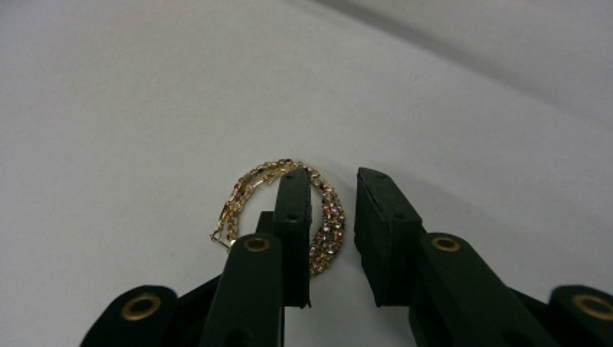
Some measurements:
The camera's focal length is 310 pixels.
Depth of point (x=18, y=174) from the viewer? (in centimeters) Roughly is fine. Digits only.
15
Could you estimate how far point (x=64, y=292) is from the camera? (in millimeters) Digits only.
122
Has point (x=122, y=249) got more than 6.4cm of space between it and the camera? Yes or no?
Yes.
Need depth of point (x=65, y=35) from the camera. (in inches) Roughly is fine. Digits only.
7
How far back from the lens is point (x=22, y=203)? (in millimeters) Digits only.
141
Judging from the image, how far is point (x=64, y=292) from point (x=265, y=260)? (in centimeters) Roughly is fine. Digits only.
11
